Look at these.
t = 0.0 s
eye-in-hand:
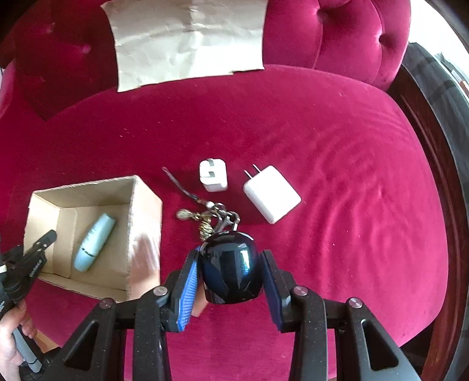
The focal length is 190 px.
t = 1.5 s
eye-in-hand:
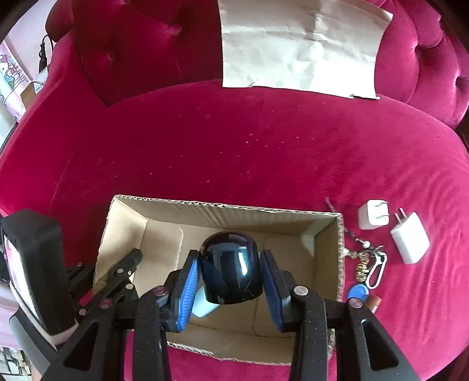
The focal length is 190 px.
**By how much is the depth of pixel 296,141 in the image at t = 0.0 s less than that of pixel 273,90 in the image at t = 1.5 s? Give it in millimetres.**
43 mm

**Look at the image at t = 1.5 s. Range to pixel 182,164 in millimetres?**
244 mm

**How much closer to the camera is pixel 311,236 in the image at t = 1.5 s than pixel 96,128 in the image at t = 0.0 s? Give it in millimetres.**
91 mm

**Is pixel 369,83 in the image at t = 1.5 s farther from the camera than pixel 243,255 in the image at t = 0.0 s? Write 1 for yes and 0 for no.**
1

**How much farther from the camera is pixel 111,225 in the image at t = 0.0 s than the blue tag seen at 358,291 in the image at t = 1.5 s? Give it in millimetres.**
44 mm

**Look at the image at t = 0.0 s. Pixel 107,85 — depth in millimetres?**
331 mm

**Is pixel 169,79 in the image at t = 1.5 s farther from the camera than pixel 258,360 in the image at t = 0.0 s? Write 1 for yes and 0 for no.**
1

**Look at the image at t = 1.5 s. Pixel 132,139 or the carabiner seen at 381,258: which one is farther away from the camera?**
pixel 132,139

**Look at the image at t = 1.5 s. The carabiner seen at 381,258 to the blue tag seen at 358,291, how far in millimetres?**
46 mm

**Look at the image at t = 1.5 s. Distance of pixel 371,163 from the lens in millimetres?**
206 mm

